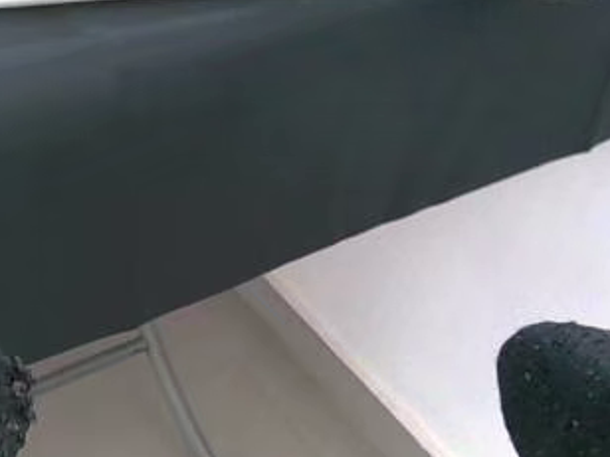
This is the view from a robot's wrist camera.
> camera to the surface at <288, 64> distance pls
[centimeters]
24.3 centimeters.
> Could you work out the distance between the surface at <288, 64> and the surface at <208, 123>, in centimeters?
3.0 centimeters.
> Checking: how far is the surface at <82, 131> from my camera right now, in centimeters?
21.4 centimeters.
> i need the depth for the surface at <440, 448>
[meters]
0.877 meters.
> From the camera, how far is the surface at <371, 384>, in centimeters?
92.7 centimeters.
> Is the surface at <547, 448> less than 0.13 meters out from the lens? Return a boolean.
True
